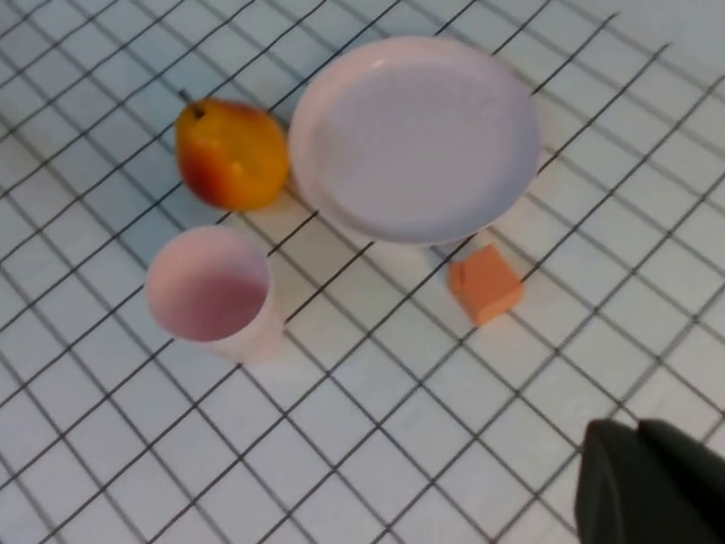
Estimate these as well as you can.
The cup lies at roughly 0.44 metres from the camera.
